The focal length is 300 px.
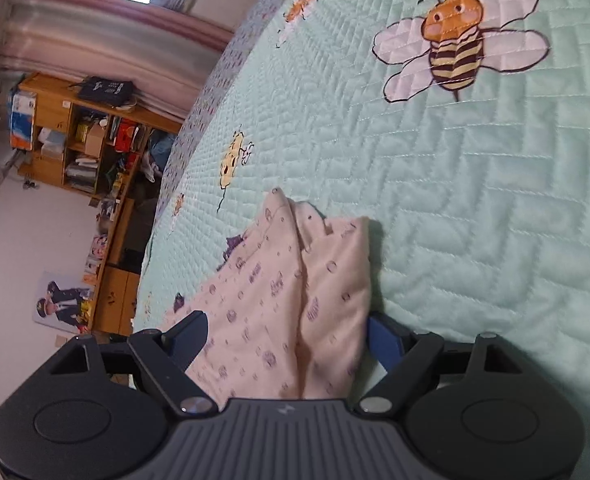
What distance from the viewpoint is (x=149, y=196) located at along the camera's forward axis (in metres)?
2.496

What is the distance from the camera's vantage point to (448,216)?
0.428 ft

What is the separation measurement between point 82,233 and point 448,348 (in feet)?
9.567

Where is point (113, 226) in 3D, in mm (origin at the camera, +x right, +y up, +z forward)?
(-1253, 99, 1848)

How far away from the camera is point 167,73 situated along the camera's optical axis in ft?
6.647

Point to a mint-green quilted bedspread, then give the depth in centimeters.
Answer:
(471, 206), 12.1 centimeters

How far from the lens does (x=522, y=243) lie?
96 millimetres

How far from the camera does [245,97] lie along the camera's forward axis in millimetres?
534

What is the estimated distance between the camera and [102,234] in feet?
7.710

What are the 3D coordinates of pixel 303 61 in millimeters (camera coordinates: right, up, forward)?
(11, 226, 342)

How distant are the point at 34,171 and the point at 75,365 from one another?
329.3 cm

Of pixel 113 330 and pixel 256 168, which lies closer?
pixel 256 168

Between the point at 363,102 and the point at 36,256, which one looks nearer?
the point at 363,102

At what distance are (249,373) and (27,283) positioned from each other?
8.448 feet

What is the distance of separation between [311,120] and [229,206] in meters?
0.182

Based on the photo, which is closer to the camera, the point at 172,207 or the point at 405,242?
the point at 405,242

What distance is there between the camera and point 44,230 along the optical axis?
2.021m

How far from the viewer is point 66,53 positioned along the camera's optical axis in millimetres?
1647
